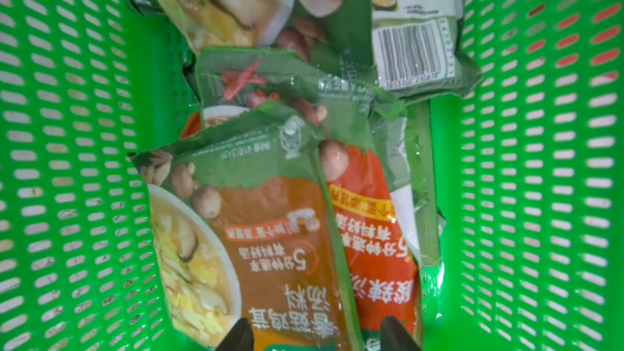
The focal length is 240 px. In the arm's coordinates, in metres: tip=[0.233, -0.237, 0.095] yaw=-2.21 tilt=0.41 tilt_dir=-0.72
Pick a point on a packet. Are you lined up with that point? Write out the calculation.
Packet: at (248, 242)
Spot straight below the gripper: (316, 320)
Offset right in the image ≈ -0.028 m
Offset up in the image ≈ 0.031 m
Image right, in the arm's axes = (cos(yaw), sin(yaw)) = (cos(-2.21), sin(-2.21)) = (-0.597, -0.803)
Image up, in the arm's axes = (-sin(yaw), cos(yaw)) = (0.803, -0.597)
Move = offset right * image right + offset up * image up = -0.028 * (-0.597, -0.803) + 0.031 * (0.803, -0.597) = (0.042, 0.004) m
Goal = tip + move = (0.233, -0.237) + (0.042, 0.004) = (0.275, -0.233) m
Length of the move = sqrt(0.042^2 + 0.004^2) = 0.042 m
Lined up (within 0.02 m)? 0.042 >= 0.02, so no
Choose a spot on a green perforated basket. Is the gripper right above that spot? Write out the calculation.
Green perforated basket: at (545, 335)
Spot straight below the gripper: (316, 320)
Offset right in the image ≈ 0.109 m
Offset up in the image ≈ -0.015 m
Image right, in the arm's axes = (cos(yaw), sin(yaw)) = (cos(-2.21), sin(-2.21)) = (-0.597, -0.803)
Image up, in the arm's axes = (-sin(yaw), cos(yaw)) = (0.803, -0.597)
Move = offset right * image right + offset up * image up = 0.109 * (-0.597, -0.803) + (-0.015) * (0.803, -0.597) = (-0.077, -0.079) m
Goal = tip + move = (0.233, -0.237) + (-0.077, -0.079) = (0.156, -0.316) m
Length of the move = sqrt((-0.077)^2 + (-0.079)^2) = 0.110 m
Lined up (within 0.02 m)? 0.110 >= 0.02, so no
